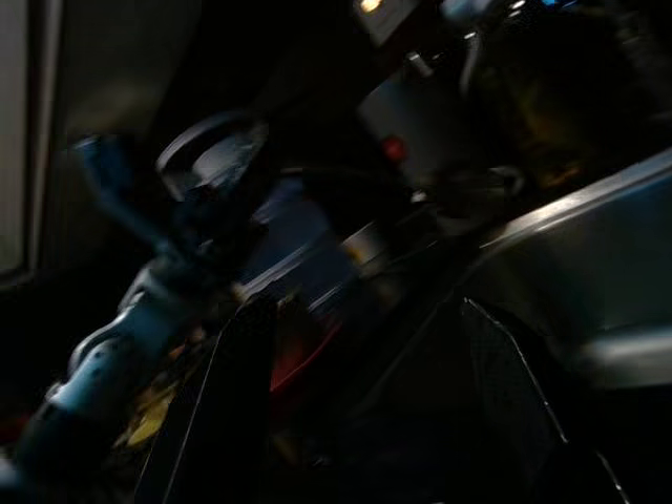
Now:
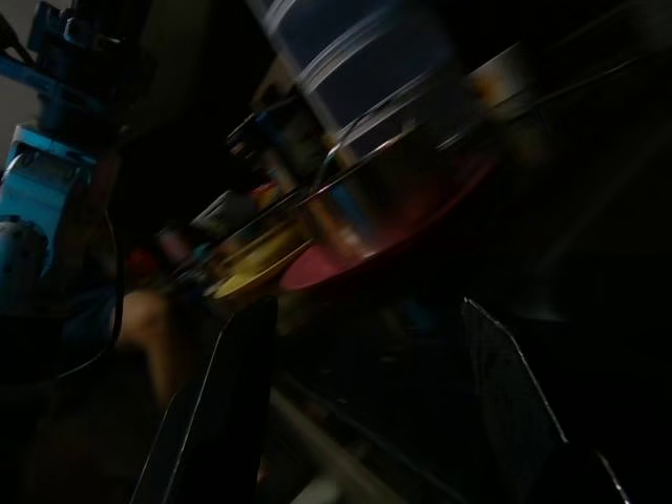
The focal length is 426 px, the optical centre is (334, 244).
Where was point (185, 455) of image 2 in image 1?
on the gripper
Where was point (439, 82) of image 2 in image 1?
[320, 248]
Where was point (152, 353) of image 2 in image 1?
out of view
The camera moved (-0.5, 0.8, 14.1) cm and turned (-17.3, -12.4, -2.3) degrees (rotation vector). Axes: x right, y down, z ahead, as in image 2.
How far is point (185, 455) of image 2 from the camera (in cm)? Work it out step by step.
Same point in image 1: it moves with the camera, so can't triangulate
Estimated depth ~ 6.1 cm
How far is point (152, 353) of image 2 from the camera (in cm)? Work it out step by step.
Same point in image 1: out of view, so can't triangulate
Estimated depth ~ 104.1 cm
